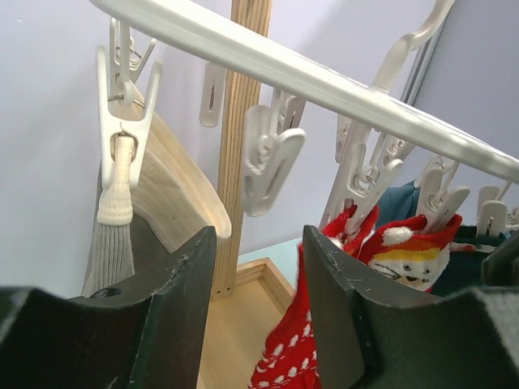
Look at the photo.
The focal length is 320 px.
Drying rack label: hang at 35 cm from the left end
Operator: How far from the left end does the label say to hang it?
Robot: 35 cm
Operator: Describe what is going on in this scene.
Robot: A white hanging rack with clips holds several fabric items, including red ones with white patterns and a grey ribbed one. Behind it are a pale wall, a wooden post and a tan box-like object. Two dark gripper fingers reach in from the bottom.
Operator: Side of the grey-beige sock located at x=114, y=244 with respect to the end effector: left or right? Answer in a sentence.
Robot: The side of the gripper that the grey-beige sock located at x=114, y=244 is on is the left.
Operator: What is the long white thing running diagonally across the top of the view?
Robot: It is a bar of a hanging rack.
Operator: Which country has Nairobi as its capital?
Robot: Kenya
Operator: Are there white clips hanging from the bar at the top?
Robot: Yes, there are.
